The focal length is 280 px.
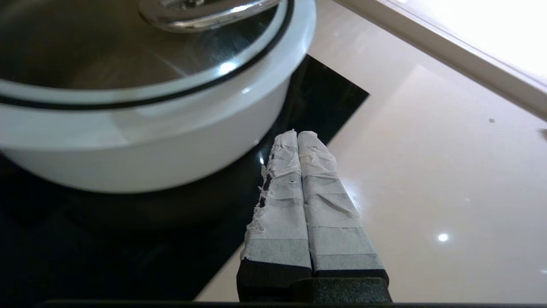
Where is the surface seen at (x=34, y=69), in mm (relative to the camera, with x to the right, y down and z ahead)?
(-237, -89, 274)

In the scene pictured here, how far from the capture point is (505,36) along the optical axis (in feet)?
1.405

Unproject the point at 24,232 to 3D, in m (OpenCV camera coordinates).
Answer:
(-0.214, 0.063, 0.237)

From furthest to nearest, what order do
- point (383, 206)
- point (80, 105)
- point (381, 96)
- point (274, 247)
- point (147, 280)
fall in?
point (381, 96), point (383, 206), point (147, 280), point (80, 105), point (274, 247)

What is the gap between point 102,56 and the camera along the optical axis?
305mm

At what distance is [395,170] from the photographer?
0.314 metres

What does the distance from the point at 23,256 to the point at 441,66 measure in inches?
21.47

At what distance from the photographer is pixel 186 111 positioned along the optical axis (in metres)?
0.169

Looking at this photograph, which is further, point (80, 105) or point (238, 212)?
point (238, 212)

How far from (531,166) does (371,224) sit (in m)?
0.237

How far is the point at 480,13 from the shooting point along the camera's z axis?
0.464 metres

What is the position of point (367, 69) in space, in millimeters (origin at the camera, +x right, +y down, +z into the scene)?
(134, -127, 395)

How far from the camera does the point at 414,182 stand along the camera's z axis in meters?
0.309

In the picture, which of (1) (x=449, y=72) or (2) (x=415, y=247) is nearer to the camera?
(2) (x=415, y=247)

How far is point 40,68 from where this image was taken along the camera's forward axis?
27.7cm

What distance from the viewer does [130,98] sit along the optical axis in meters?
0.163

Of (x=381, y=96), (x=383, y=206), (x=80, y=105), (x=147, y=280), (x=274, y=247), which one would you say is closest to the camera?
(x=274, y=247)

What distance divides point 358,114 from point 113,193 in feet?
0.939

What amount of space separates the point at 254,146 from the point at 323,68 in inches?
6.45

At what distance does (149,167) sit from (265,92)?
10.5cm

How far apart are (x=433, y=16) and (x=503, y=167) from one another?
0.271m

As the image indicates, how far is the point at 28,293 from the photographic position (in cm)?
21.4

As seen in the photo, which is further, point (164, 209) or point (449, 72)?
point (449, 72)
